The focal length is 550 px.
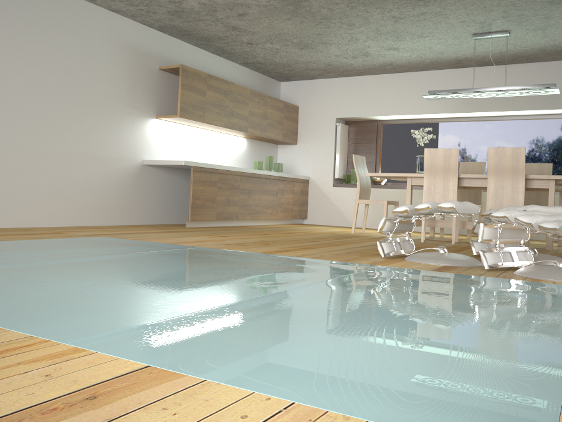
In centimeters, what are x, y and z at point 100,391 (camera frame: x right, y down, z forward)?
(-35, 35, 109)

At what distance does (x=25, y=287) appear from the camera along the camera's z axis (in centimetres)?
217

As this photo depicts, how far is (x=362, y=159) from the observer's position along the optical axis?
288 inches

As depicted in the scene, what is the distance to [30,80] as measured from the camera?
5402mm

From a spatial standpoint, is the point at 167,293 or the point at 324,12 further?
the point at 324,12

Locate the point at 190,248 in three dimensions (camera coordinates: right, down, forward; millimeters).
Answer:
(-670, 275, 4088)

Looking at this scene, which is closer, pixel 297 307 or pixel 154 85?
pixel 297 307

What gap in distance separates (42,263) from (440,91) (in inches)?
207

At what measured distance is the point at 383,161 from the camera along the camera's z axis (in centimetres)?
914

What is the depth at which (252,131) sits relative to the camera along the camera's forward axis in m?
8.22

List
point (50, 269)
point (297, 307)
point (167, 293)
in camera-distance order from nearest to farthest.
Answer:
point (297, 307) → point (167, 293) → point (50, 269)

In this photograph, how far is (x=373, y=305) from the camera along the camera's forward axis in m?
2.13

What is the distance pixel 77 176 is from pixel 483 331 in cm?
512

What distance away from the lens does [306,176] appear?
9.23 m

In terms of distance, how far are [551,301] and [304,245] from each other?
2560 mm

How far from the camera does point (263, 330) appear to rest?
1656mm

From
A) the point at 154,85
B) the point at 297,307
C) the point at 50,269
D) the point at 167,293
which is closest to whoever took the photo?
the point at 297,307

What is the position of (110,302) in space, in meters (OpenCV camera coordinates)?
(-0.60, 0.32, 1.96)

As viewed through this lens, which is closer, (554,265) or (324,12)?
(554,265)

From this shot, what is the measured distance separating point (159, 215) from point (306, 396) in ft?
20.4

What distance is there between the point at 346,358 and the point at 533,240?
6.86 m

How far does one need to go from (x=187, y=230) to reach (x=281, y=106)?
141 inches

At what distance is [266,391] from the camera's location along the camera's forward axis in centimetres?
113
